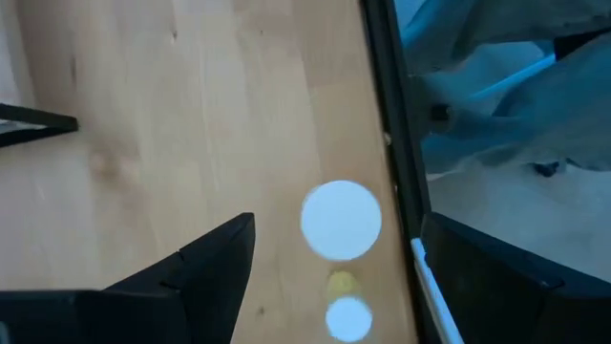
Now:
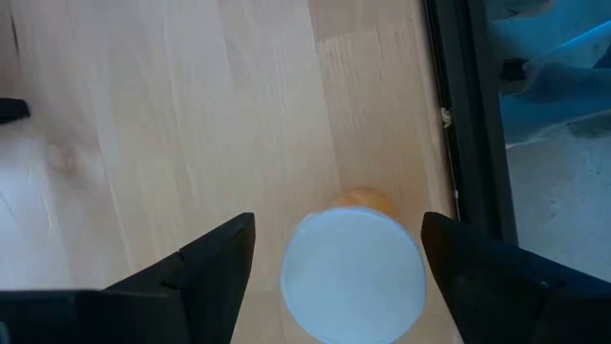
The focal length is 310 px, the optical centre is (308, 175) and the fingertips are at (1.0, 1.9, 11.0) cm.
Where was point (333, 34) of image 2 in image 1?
[319, 84]
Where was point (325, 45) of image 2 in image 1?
[314, 91]
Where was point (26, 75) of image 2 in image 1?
[80, 98]
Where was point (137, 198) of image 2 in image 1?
[168, 197]
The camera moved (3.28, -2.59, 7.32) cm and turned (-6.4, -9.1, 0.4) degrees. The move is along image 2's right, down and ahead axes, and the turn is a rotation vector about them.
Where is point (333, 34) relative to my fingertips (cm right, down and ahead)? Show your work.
Match in image 1: (319, 84)
Lens distortion: small
With the camera's turn undone = (319, 84) rotated by (6.4, 9.1, -0.4) degrees = (370, 42)
Disparity in x = 370 - 333 = 37 px
Pixels from centre = 370 - 308 = 62 px
Depth = (focal length * move right - pixels from centre * move ahead) / disparity = (310 * 3.28 - 62 * 7.32) / 37 = (1016.8 - 453.84) / 37 = 562.96 / 37 = 15.2 cm
Right of the camera = (x - centre x) * depth / focal length = (333 - 308) * 15.2 / 310 = 1.2 cm
Down from the camera = (y - centre y) * depth / focal length = (34 - 175) * 15.2 / 310 = -6.9 cm
Offset = (right, down, depth) - fingertips = (1.2, -6.9, 15.2) - (1.0, 1.9, 11.0) = (0.2, -8.8, 4.2) cm
Between the fingers? no
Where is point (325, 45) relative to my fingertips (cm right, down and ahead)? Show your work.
Match in image 1: (314, 91)
Lens distortion: small
With the camera's turn undone = (314, 91) rotated by (6.4, 9.1, -0.4) degrees = (364, 51)
Disparity in x = 364 - 325 = 39 px
Pixels from centre = 364 - 308 = 56 px
Depth = (focal length * move right - pixels from centre * move ahead) / disparity = (310 * 3.28 - 56 * 7.32) / 39 = (1016.8 - 409.92) / 39 = 606.88 / 39 = 15.6 cm
Right of the camera = (x - centre x) * depth / focal length = (325 - 308) * 15.6 / 310 = 0.9 cm
Down from the camera = (y - centre y) * depth / focal length = (45 - 175) * 15.6 / 310 = -6.5 cm
Offset = (right, down, depth) - fingertips = (0.9, -6.5, 15.6) - (1.0, 1.9, 11.0) = (-0.1, -8.4, 4.6) cm
Between the fingers? no
